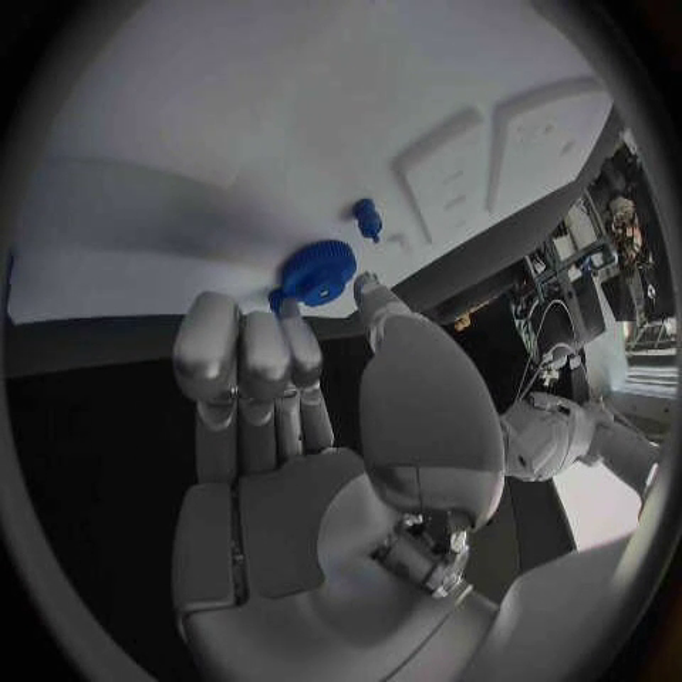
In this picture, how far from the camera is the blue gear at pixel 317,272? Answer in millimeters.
132 millimeters
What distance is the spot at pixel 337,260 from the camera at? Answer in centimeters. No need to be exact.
13 centimeters
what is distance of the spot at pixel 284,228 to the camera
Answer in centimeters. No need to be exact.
10 centimeters
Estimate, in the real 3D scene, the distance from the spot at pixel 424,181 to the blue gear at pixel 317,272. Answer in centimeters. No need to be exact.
8 centimeters
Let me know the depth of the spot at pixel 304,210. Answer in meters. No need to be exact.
0.09 meters
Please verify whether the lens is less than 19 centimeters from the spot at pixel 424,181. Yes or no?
Yes
